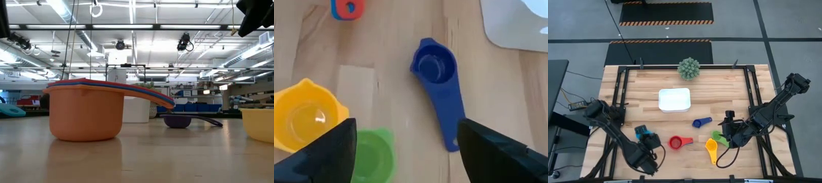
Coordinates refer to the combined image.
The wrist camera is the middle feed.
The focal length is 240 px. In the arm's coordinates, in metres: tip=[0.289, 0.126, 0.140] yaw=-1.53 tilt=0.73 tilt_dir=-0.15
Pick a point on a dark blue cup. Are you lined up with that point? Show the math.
Dark blue cup: at (437, 73)
Spot straight below the gripper: (375, 151)
Offset right in the picture ~ 0.077 m
Offset up in the picture ~ 0.097 m
Picture right, in the arm's axes = (cos(yaw), sin(yaw)) = (cos(-1.53), sin(-1.53)) = (0.041, -0.999)
Picture up, in the arm's axes = (-sin(yaw), cos(yaw)) = (0.999, 0.041)
Move = offset right * picture right + offset up * picture up = 0.077 * (0.041, -0.999) + 0.097 * (0.999, 0.041) = (0.100, -0.073) m
New position = tip + move = (0.289, 0.126) + (0.100, -0.073) = (0.389, 0.053) m
Distance to move = sqrt(0.100**2 + (-0.073)**2) = 0.124 m
Lined up (within 0.02 m)? 0.124 >= 0.02, so no
